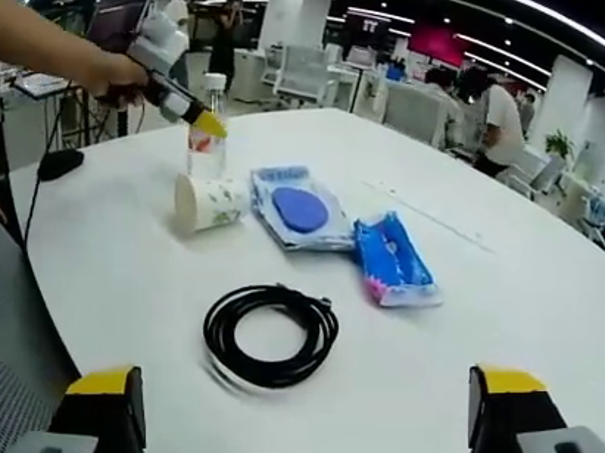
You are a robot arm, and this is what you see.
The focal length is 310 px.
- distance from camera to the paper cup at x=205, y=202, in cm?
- 34.6 centimetres.
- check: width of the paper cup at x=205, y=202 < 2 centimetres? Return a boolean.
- False
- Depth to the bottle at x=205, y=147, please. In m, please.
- 0.424 metres.
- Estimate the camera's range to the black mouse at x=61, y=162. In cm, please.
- 41.8 centimetres.
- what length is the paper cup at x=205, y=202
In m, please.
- 0.093 metres.
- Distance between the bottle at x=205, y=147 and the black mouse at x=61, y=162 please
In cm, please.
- 29.0 centimetres.
